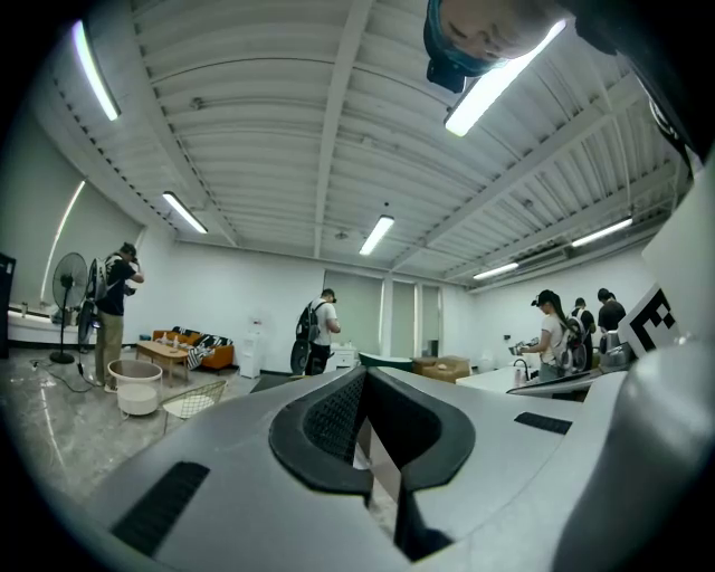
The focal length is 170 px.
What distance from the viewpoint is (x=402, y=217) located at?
2.451 metres

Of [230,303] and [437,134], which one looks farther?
[230,303]

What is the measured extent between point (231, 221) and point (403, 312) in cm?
443.0

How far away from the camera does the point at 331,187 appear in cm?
195.0

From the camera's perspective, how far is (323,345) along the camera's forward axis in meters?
2.156

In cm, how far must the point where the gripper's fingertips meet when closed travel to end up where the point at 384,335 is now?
409.5

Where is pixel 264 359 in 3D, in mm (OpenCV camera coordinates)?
(-2020, 1560, 3079)

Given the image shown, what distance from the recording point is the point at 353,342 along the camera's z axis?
3.824m

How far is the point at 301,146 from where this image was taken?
137.6 centimetres

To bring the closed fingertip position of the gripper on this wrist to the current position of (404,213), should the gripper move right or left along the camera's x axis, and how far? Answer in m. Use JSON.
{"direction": "right", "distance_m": 0.650}

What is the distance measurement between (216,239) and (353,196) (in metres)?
3.445

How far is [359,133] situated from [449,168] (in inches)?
39.81

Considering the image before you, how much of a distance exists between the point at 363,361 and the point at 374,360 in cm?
29.2

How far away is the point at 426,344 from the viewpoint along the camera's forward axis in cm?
431.9

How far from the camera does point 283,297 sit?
11.576ft

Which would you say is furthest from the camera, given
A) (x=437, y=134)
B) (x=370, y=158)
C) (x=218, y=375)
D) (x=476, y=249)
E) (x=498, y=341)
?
(x=498, y=341)

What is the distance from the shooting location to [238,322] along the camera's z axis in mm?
3112

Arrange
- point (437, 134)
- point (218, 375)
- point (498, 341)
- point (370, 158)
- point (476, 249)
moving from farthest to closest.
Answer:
point (498, 341) → point (476, 249) → point (218, 375) → point (370, 158) → point (437, 134)

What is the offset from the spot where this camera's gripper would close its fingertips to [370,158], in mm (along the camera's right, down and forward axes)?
(91, -1373, 1399)

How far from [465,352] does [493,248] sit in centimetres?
323.8

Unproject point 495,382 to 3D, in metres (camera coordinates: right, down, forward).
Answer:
(1.769, 1.290, 1.679)

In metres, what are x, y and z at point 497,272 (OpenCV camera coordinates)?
(3.285, -0.308, 3.395)

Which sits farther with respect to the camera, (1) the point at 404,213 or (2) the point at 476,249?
(2) the point at 476,249

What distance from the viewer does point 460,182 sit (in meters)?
1.637

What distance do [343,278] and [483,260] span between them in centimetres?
334.9

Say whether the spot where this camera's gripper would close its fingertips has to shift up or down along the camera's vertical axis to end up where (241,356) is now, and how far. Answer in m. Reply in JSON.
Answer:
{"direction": "down", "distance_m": 1.321}
